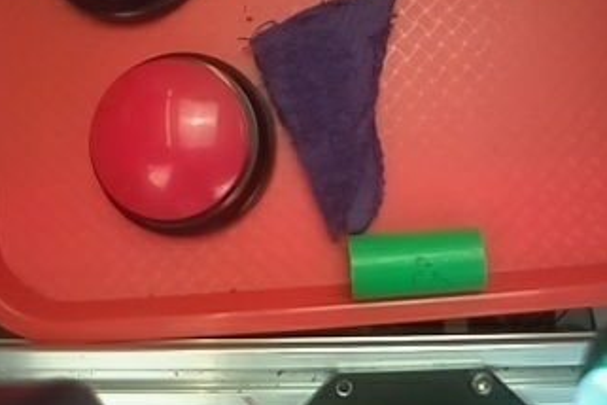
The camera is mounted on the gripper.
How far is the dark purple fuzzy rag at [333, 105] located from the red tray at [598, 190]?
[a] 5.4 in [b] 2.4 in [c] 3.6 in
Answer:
a
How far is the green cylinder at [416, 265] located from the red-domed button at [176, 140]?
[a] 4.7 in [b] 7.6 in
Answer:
a
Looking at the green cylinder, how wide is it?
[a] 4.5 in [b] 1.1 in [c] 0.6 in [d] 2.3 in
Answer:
b
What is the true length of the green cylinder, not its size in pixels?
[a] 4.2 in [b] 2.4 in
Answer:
b
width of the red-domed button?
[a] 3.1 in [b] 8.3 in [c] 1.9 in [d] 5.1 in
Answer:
a
